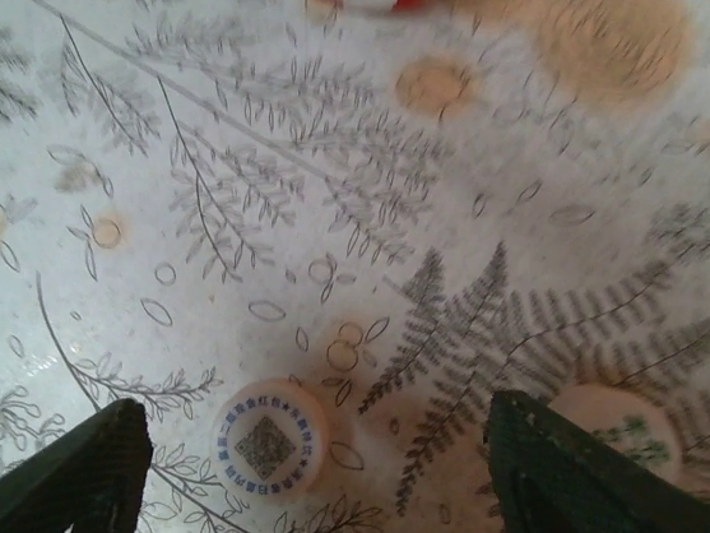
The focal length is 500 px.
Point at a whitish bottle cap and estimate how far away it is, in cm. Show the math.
Pixel: (272, 432)
Opposite edges: (270, 380), (270, 499)
Size in the image = 499 - 380 = 119 px
Real size ≈ 2.8 cm
Depth = focal length · real size / size in the image = 500 · 2.8 / 119 = 11.8 cm
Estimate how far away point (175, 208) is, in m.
0.15
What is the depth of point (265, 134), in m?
0.15
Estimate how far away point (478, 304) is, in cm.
13.8
